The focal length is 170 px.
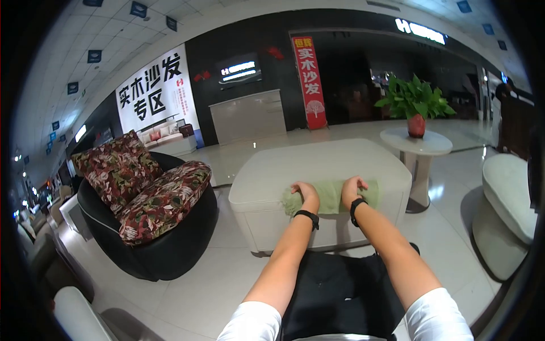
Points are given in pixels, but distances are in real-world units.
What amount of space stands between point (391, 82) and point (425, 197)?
0.831 meters

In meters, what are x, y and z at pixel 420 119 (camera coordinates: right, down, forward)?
(0.917, -0.324, 0.801)

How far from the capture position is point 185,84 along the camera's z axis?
3.985 m

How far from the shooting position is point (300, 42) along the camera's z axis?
3.116 m

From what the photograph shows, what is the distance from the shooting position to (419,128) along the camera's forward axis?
2.713ft

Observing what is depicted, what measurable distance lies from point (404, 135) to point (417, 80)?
1.282 ft

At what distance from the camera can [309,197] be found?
1.700 feet

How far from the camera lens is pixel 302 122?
3619mm

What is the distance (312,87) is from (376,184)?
134.19 inches

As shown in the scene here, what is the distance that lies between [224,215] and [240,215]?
2.206ft

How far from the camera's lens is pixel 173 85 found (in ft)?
12.808

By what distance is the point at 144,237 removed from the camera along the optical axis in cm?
60.4

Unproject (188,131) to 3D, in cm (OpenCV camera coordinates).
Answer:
(-248.0, -107.2, 428.7)

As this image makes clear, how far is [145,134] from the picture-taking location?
492.3cm

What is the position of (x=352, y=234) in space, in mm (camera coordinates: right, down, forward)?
(336, 284, 689)

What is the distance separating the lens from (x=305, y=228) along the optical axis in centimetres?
40.4

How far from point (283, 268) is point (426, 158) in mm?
1179
